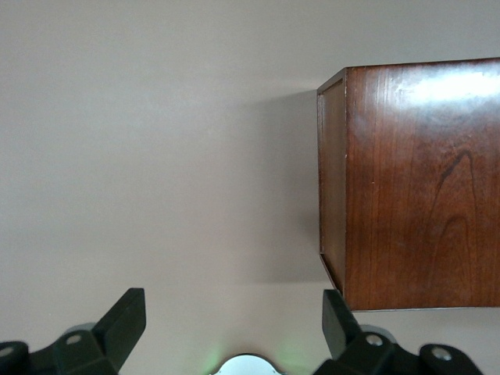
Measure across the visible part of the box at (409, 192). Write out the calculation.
Real size ≈ 33.6 cm
Edge pixels: (407, 64), (412, 307)
Size in the image = √((412 − 407)² + (307 − 64)²) = 243 px
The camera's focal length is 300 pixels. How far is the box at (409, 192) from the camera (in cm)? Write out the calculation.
Depth = focal length × real size / size in the image = 300 × 33.6 / 243 = 41.5 cm
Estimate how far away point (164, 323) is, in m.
0.696
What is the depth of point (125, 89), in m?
0.601
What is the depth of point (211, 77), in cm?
59.1
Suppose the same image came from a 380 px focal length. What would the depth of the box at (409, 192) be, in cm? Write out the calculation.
Depth = focal length × real size / size in the image = 380 × 33.6 / 243 = 52.5 cm
